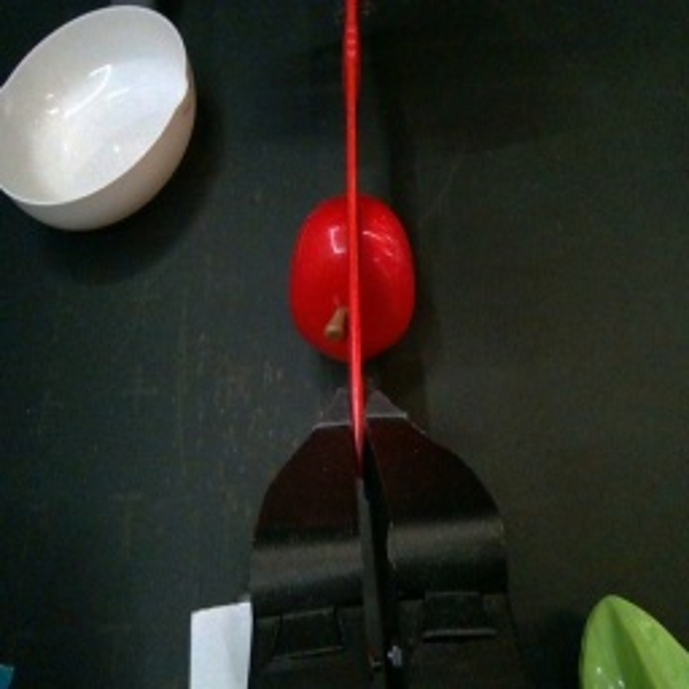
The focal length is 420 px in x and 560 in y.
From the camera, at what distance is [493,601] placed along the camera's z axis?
0.240 ft

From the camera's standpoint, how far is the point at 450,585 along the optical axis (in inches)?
2.87

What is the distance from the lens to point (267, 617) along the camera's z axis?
0.07 metres

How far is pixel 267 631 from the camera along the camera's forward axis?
74mm

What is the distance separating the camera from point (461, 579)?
2.87 inches

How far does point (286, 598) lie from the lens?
2.94 inches
